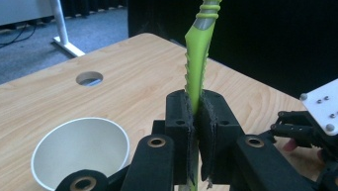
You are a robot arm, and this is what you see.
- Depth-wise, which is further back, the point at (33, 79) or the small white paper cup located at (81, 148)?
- The point at (33, 79)
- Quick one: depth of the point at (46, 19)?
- 201.6 centimetres
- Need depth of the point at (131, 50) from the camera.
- 51.7 centimetres
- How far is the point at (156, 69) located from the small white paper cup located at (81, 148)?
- 27.1 centimetres
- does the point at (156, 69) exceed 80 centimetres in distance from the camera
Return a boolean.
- False
